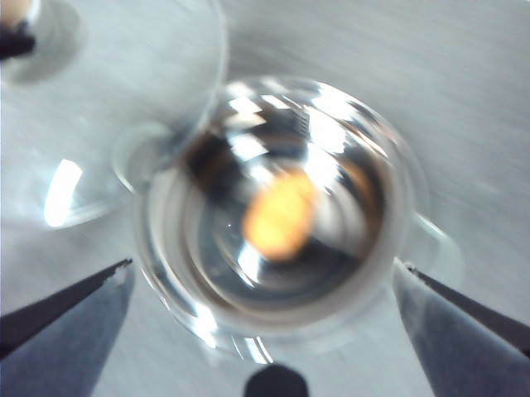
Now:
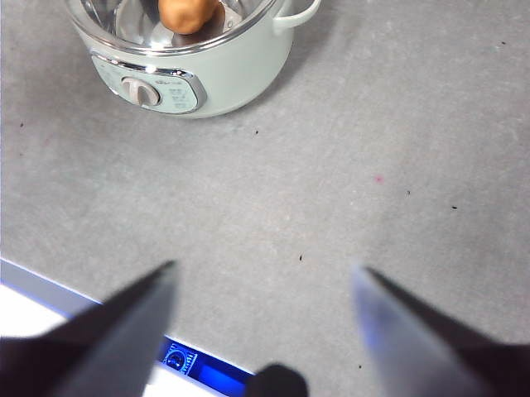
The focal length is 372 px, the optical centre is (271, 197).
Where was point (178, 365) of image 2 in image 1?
out of view
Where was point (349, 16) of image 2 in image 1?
[463, 204]
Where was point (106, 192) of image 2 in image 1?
out of view
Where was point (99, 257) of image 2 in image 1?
out of view
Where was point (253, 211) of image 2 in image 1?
out of view
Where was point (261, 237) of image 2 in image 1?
out of view
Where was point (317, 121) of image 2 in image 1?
hidden
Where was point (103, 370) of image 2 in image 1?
on the gripper
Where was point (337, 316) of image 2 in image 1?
out of view
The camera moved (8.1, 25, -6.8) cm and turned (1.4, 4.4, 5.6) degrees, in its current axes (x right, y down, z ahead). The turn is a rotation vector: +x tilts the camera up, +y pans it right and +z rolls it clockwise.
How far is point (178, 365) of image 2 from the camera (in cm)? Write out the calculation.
Same point in image 1: out of view, so can't triangulate
Estimated depth ≈ 39.1 cm
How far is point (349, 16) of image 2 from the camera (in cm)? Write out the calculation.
Same point in image 1: (463, 204)
Lens distortion: small
Without the rotation = (463, 204) rotated by (-1.4, -4.4, -5.6) degrees = (428, 196)
Disparity in y = 196 − 16 = 180 px
Pixels from centre = 196 − 197 = -1 px
Depth = (focal length × move down − pixels from centre × move ahead) / disparity = (372 × 25 − (-1) × (-6.8)) / 180 = (9300 − 6.8) / 180 = 9293.2 / 180 = 51.6 cm
